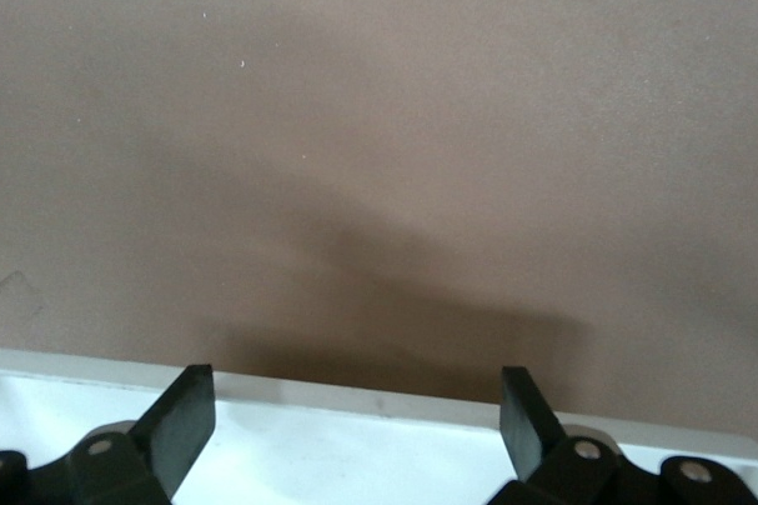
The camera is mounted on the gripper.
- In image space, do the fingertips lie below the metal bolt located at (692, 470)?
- no
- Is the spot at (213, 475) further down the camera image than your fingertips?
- yes
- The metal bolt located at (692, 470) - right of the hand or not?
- yes
